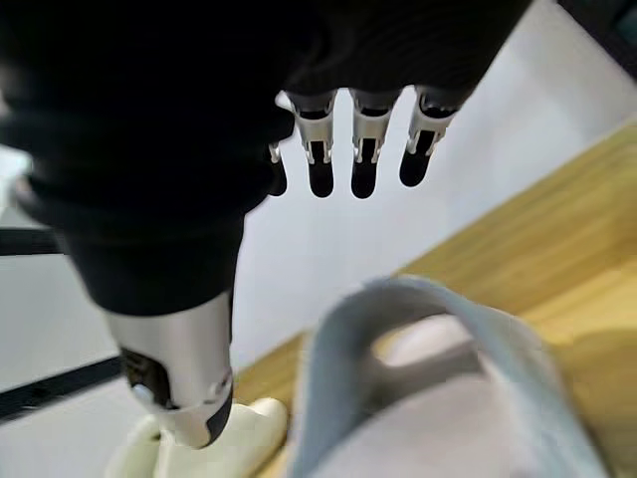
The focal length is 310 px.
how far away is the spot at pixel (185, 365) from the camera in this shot 77 mm
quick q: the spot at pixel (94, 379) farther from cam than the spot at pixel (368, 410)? yes
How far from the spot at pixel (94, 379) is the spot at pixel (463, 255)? 345 mm
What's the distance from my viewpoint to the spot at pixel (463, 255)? 223 mm
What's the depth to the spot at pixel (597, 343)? 137 mm
